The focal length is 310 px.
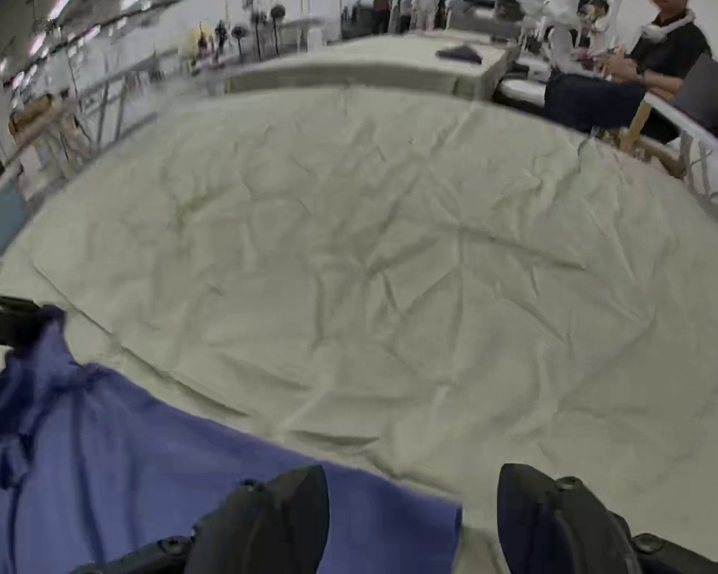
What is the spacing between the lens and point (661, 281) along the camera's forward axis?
0.23m

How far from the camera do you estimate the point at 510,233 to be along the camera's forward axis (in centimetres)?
27.5

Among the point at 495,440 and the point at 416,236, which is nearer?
the point at 495,440

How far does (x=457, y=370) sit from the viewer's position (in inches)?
7.48

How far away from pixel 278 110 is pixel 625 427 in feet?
2.23

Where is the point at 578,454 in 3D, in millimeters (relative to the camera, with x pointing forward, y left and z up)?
(141, -137, -104)

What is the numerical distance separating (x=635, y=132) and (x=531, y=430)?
4.074 feet

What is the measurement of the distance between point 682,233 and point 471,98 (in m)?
0.87

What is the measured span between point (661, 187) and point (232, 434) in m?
0.73

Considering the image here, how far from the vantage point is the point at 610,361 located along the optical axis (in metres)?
0.18

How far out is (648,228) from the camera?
11.34 inches

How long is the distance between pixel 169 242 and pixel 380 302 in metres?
0.24

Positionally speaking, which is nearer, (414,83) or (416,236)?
(416,236)

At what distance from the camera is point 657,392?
0.16 m

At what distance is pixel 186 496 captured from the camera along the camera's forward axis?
0.483ft

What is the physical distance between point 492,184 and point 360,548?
370 mm

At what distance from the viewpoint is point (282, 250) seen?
0.904 ft

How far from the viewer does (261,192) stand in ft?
1.12

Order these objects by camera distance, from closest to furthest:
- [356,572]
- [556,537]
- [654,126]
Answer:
[556,537] → [356,572] → [654,126]

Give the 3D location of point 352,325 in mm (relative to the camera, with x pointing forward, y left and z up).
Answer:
(219, 4, -27)

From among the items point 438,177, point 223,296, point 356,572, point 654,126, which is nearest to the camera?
point 356,572

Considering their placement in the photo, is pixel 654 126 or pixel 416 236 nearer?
pixel 416 236

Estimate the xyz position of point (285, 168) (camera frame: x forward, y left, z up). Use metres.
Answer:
(0.373, 0.096, 0.149)
